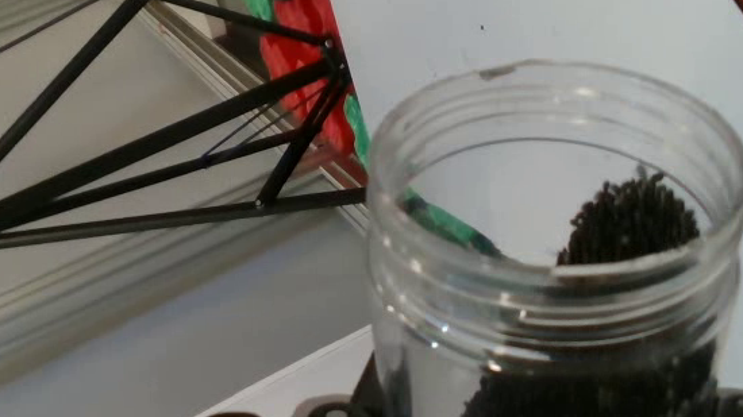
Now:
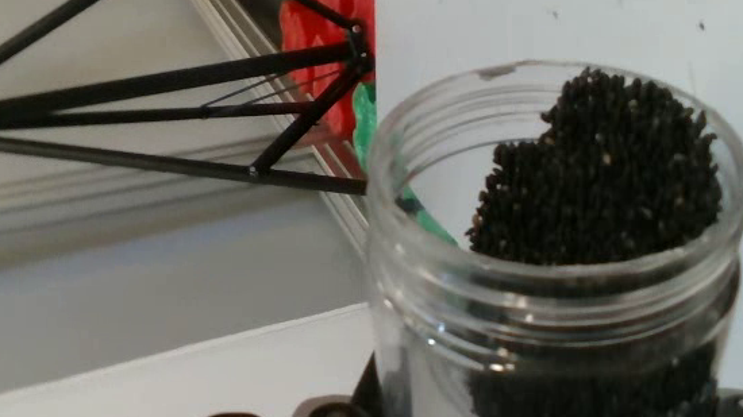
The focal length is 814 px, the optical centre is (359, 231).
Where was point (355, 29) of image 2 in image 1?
[328, 43]
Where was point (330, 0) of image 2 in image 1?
[300, 23]
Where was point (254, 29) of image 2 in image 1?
[241, 68]
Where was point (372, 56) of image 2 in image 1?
[347, 65]
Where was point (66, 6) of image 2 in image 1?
[48, 92]
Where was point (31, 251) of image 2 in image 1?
[77, 333]
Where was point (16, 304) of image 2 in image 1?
[74, 386]
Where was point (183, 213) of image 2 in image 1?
[211, 262]
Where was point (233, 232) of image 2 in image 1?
[263, 268]
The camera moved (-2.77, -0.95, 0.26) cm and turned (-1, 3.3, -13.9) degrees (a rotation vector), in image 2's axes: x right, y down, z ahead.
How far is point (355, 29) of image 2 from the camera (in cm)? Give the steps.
Same point in image 1: (328, 43)
Lens distortion: small
With the camera's turn undone = (328, 43) rotated by (1, -3.3, 13.9) degrees = (329, 20)
Parallax in x = 329 − 355 = -26 px
Pixels from centre = 329 − 359 = -30 px
Depth = (focal length × move right − pixels from centre × move ahead) ÷ parallax = (814 × (-2.77) − (-30) × 0.26) ÷ (-26) = (-2254.78 − (-7.8)) ÷ (-26) = -2246.98 ÷ (-26) = 86.4 cm
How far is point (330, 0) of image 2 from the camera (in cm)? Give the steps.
Same point in image 1: (300, 23)
Lens distortion: small
With the camera's turn undone = (300, 23) rotated by (1, -3.3, 13.9) degrees = (307, -7)
Parallax in x = 307 − 330 = -23 px
Pixels from centre = 307 − 359 = -52 px
Depth = (focal length × move right − pixels from centre × move ahead) ÷ parallax = (814 × (-2.77) − (-52) × 0.26) ÷ (-23) = (-2254.78 − (-13.52)) ÷ (-23) = -2241.26 ÷ (-23) = 97.4 cm
